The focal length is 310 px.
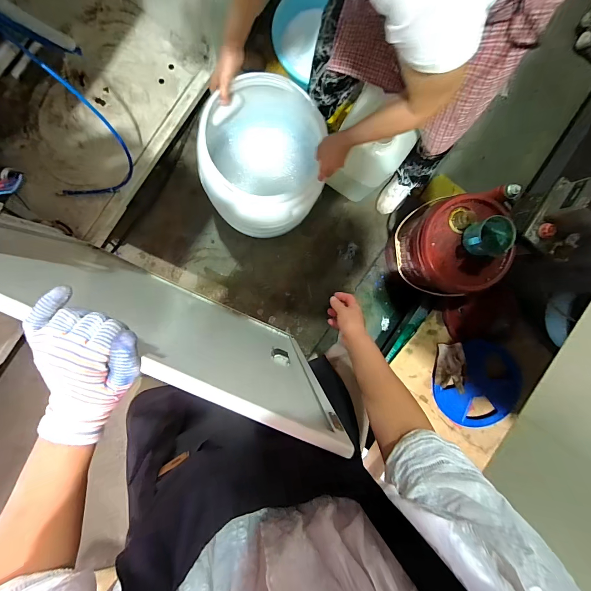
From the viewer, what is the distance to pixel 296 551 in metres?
0.235

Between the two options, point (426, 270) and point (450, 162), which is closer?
point (426, 270)

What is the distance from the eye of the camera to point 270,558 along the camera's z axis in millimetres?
228

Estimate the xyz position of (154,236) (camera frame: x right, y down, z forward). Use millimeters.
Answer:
(-539, -227, 1188)

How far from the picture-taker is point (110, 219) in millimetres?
1039

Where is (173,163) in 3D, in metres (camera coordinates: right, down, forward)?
(-0.460, -0.501, 1.171)

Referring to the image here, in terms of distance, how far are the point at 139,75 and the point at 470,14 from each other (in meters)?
1.072

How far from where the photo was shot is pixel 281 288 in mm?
1210

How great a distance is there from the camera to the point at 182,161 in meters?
1.172

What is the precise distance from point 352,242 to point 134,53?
0.983 metres

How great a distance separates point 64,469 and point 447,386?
1084mm

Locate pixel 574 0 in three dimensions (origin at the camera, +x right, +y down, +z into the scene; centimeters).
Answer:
(113.2, -119.9, 126.1)

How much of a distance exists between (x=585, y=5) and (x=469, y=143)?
2.416 feet

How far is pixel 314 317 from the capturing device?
126.7cm

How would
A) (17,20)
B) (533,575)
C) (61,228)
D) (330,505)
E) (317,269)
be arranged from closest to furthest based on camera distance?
1. (533,575)
2. (330,505)
3. (17,20)
4. (61,228)
5. (317,269)

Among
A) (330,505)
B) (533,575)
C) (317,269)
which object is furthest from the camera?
(317,269)

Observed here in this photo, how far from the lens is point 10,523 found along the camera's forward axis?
0.290 m

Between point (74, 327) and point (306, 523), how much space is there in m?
0.280

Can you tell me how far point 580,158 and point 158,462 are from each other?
1.485 metres

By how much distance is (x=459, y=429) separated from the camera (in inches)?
43.27

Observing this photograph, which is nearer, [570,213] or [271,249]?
[570,213]

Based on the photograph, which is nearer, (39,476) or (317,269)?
(39,476)

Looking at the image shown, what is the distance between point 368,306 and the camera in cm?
127.1
